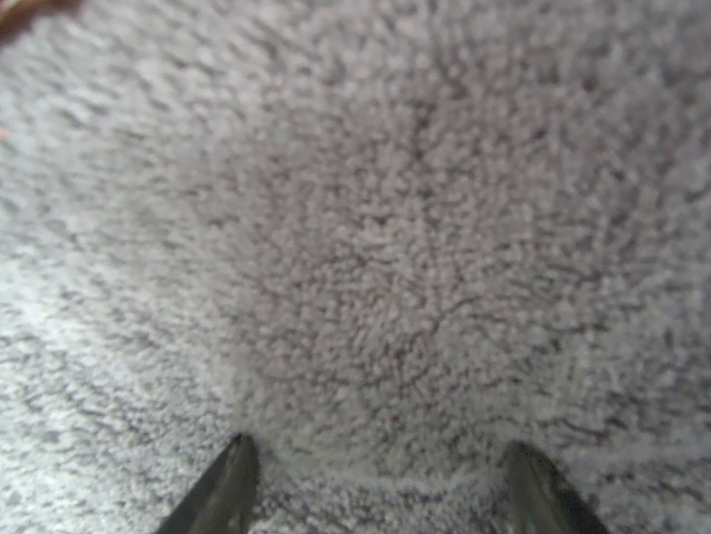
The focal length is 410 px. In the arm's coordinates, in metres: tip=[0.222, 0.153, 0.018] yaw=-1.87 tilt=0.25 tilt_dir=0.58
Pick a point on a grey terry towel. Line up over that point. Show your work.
Grey terry towel: at (509, 147)
Where the gripper would land: (369, 454)
Gap right in the picture ≈ 0.025 m
Gap up in the picture ≈ 0.066 m
Picture right, in the arm's axes = (cos(yaw), sin(yaw)) = (cos(-1.87), sin(-1.87)) = (-0.295, -0.956)
Picture up, in the arm's axes = (-sin(yaw), cos(yaw)) = (0.956, -0.295)
Move = gap right * picture right + gap up * picture up = 0.025 * (-0.295, -0.956) + 0.066 * (0.956, -0.295) = (0.056, -0.043) m
Goal = tip + move = (0.222, 0.153) + (0.056, -0.043) = (0.278, 0.110) m
Length of the move = sqrt(0.056^2 + (-0.043)^2) = 0.071 m
Already lined up (within 0.02 m)? 0.071 >= 0.02, so no
